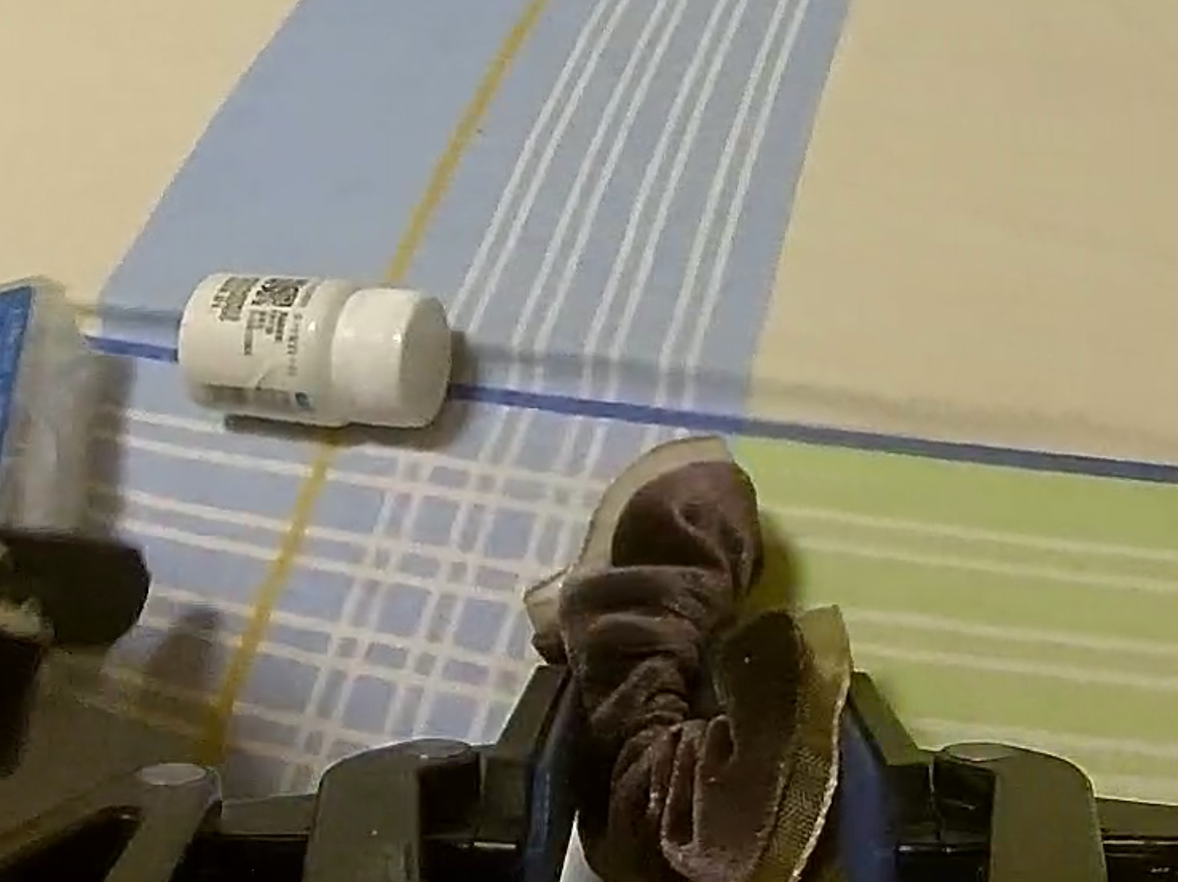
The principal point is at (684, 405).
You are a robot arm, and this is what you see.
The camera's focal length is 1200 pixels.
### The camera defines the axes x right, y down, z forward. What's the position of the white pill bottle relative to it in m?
(-0.068, -0.013, 0.206)

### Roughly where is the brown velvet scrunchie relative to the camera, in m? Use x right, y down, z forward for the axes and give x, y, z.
(0.001, 0.033, 0.129)

